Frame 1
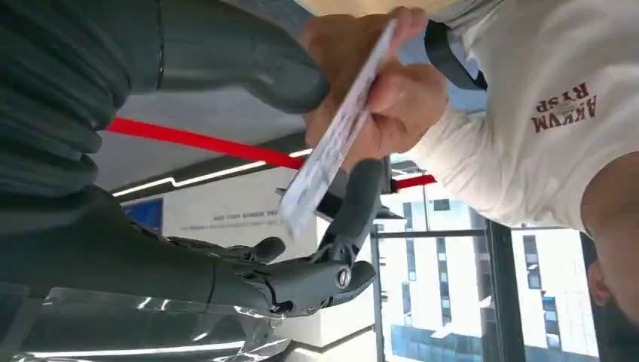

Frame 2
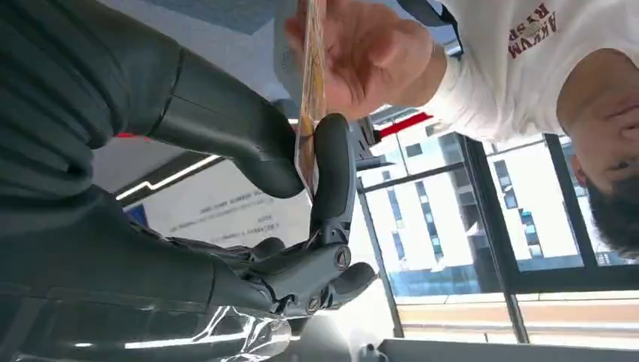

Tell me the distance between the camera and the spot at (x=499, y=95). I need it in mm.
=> 645 millimetres
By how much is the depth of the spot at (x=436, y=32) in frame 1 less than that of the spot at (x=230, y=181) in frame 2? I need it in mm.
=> 2702 millimetres
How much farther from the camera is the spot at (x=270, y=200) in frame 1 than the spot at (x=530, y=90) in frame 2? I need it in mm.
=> 2595 millimetres
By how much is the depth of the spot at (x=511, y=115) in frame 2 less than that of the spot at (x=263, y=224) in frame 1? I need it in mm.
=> 2558 millimetres
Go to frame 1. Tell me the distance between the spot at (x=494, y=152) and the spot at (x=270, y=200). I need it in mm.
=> 2744 millimetres
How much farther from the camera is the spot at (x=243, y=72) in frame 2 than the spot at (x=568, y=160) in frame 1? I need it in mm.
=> 1919 millimetres
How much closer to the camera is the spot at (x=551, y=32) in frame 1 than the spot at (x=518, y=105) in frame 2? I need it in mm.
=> 101 millimetres
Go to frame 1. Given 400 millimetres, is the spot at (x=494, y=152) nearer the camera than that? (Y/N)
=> N
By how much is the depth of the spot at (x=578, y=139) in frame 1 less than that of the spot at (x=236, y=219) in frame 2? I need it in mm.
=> 2803 millimetres
